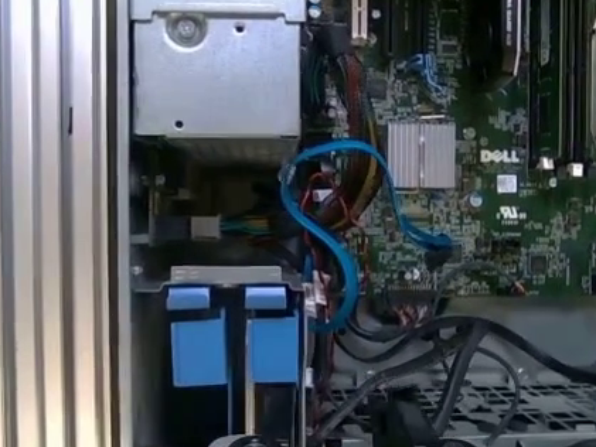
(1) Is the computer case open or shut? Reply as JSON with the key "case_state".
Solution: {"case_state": "open"}
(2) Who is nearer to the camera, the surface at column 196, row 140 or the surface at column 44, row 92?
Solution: the surface at column 196, row 140
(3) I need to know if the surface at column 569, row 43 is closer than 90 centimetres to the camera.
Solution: yes
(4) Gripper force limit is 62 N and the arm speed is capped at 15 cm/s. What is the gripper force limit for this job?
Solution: The gripper force limit is 62 N.
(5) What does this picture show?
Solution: It shows the inside of a desktop computer, with a green board, a metal box, blue plastic parts and a tangle of cables.
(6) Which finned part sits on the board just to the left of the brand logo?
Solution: A silver heatsink
